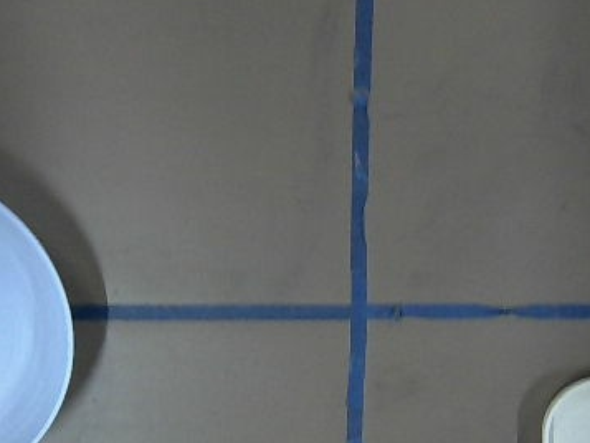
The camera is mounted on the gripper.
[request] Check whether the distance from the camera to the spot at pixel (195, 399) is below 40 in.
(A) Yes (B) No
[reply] A
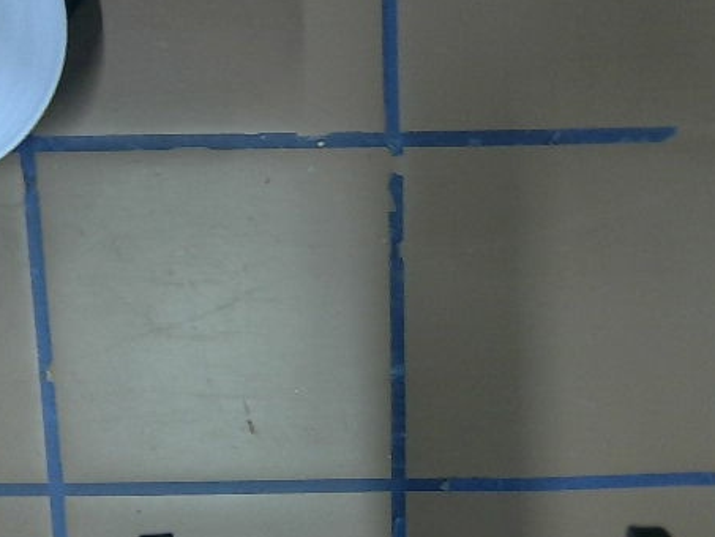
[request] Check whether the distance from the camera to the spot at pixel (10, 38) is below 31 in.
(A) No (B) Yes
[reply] B
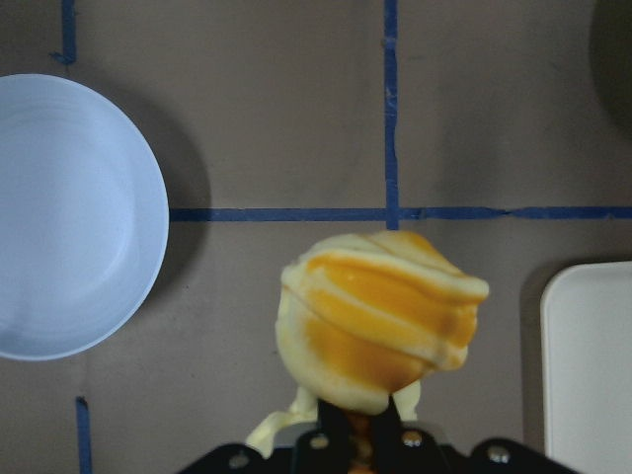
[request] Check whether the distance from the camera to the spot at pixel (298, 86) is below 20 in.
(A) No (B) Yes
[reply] B
